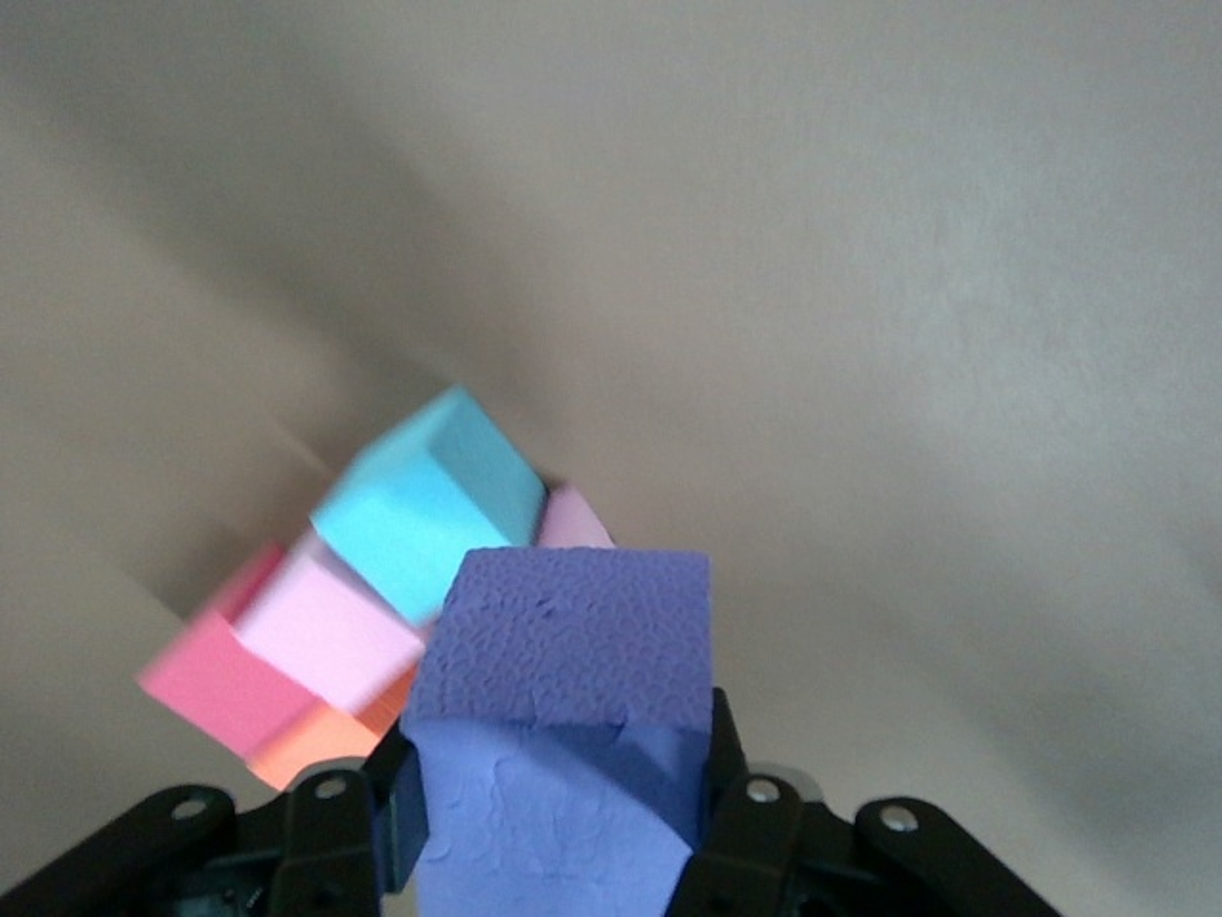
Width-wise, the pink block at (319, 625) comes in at 0.066 metres.
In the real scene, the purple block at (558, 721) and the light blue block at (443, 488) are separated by 0.163 metres, point to point.
